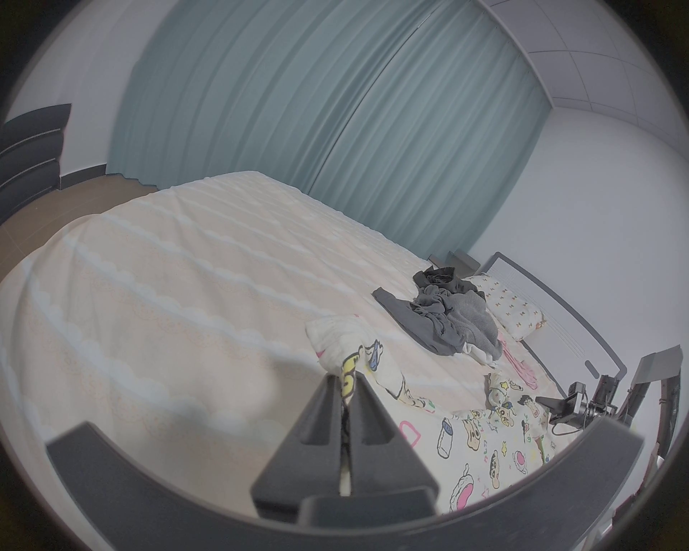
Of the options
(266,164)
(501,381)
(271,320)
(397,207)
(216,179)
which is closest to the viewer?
(271,320)

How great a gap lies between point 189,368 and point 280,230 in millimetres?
323

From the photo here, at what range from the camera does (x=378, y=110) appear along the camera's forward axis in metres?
0.945

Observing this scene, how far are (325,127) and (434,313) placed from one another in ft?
3.955

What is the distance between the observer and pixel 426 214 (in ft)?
4.683

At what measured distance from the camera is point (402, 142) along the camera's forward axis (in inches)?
42.65

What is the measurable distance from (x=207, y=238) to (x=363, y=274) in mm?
314

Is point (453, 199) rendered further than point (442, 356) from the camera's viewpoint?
Yes

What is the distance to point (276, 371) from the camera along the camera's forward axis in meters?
0.144

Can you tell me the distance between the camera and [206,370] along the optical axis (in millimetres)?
111

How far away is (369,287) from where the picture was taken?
0.383 m

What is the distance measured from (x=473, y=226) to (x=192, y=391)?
2.116 m

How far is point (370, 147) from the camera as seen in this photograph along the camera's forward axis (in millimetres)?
1078

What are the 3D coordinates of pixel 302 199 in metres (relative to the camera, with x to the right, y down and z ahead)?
(-0.182, -0.339, 0.783)

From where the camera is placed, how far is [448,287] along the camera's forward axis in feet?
1.700

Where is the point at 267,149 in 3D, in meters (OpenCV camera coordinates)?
(-0.478, -0.794, 0.984)

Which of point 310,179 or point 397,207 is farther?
point 397,207

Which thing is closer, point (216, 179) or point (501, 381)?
point (501, 381)

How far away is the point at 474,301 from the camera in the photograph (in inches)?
16.70

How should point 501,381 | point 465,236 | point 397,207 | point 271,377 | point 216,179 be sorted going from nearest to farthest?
point 271,377, point 501,381, point 216,179, point 397,207, point 465,236

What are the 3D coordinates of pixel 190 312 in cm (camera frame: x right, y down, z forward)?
(-13.8, 3.3, 13.7)

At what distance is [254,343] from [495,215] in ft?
7.243

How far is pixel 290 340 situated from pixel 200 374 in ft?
0.295
